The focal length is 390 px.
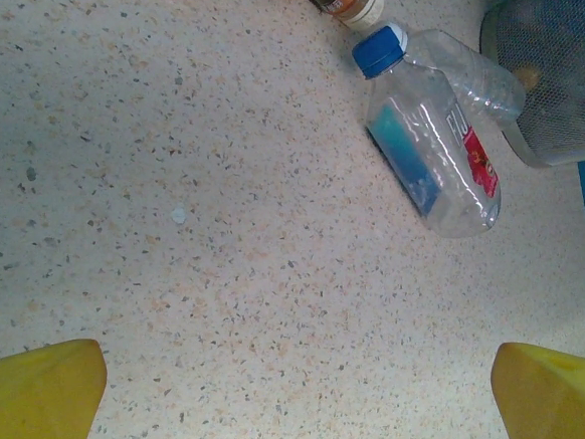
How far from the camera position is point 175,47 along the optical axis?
0.20 metres

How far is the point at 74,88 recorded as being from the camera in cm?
17.1

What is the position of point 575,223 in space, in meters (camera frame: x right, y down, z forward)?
(0.405, 0.006, 0.555)

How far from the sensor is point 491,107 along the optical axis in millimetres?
339

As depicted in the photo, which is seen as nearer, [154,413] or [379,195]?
[154,413]

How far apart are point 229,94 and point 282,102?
3.8 cm

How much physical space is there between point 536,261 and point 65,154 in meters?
0.48

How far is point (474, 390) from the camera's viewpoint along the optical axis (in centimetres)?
33.1

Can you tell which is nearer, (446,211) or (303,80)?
(303,80)

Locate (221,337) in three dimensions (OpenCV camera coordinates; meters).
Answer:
(-0.036, 0.059, 0.197)

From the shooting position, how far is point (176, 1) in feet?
0.68

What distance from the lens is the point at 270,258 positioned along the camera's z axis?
0.22 m

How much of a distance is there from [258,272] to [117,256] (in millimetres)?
75

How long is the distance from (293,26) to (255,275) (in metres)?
0.17

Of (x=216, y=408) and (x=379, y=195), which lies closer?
(x=216, y=408)

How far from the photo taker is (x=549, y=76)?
38.8 centimetres

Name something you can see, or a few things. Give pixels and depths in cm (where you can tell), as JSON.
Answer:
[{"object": "clear bottle", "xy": [472, 74]}, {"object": "bin", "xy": [558, 69], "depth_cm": 38.0}, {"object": "blue-capped bottle", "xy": [432, 145], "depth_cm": 26.5}]

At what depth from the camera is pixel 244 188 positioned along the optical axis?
218mm
